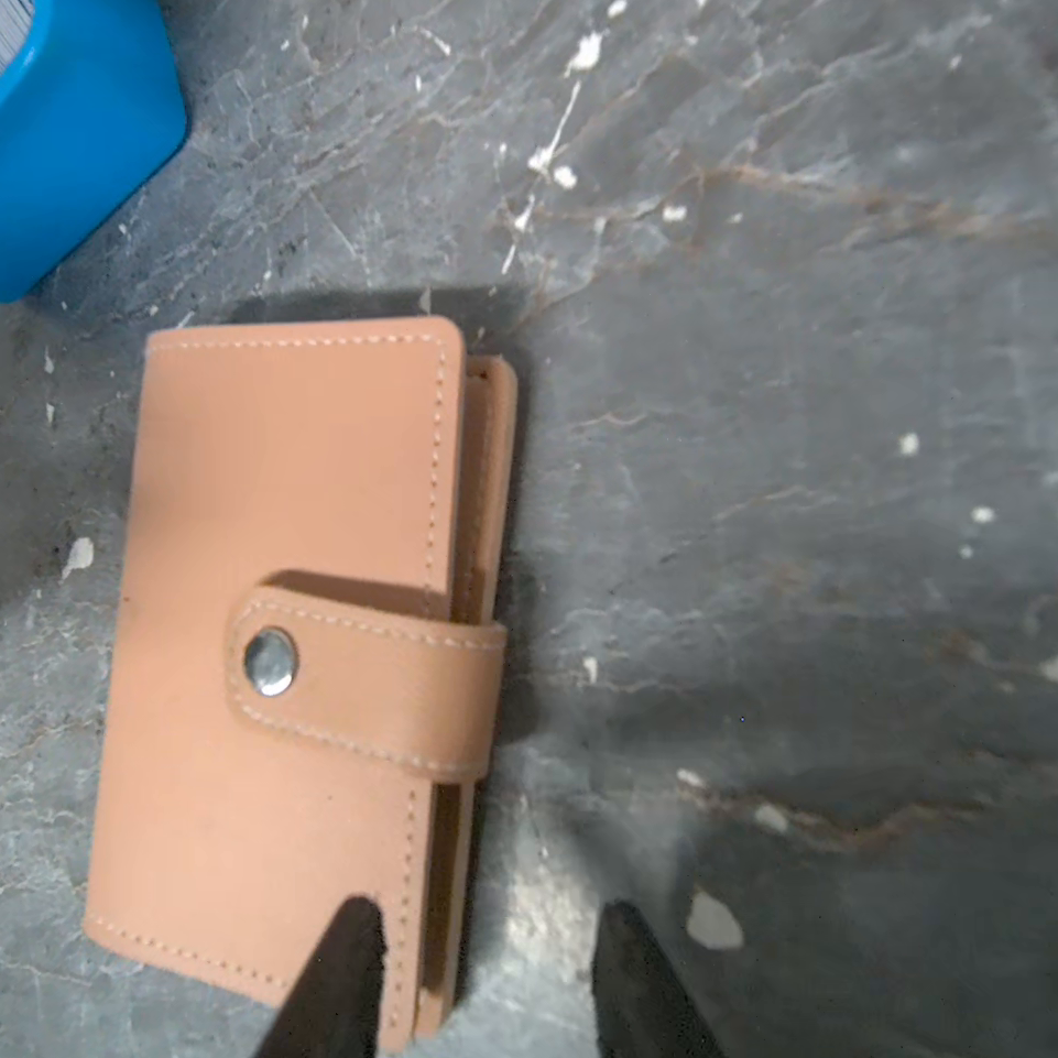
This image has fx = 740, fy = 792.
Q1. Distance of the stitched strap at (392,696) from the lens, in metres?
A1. 0.109

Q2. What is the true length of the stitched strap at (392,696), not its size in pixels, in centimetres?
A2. 4.4

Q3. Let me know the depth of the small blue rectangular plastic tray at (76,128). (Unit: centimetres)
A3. 15.7

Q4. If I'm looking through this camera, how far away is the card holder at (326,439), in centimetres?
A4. 12.2

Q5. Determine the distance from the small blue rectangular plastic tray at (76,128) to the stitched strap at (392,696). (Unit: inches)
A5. 5.3

